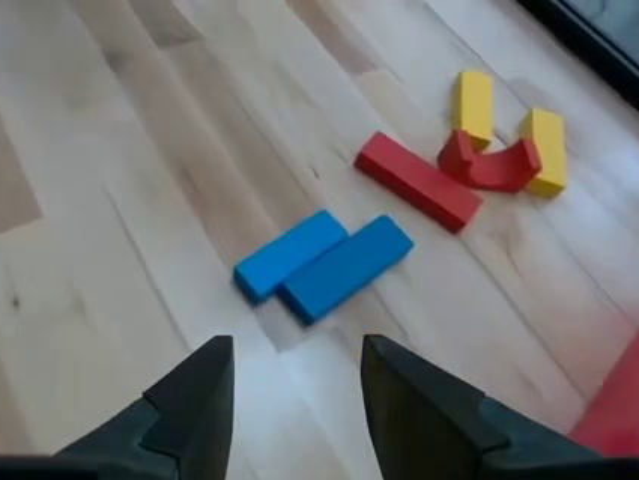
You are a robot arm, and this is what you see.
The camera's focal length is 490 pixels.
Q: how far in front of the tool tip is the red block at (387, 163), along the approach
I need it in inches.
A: about 10 in
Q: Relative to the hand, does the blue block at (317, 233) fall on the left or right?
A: right
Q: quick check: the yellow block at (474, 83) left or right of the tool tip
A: right
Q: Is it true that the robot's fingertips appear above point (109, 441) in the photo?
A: yes
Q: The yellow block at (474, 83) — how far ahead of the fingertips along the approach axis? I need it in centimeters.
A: about 33 cm
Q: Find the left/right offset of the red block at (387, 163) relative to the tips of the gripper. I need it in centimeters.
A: 9 cm right
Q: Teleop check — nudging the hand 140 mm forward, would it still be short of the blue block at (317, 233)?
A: yes
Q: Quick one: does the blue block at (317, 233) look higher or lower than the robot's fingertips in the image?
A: higher
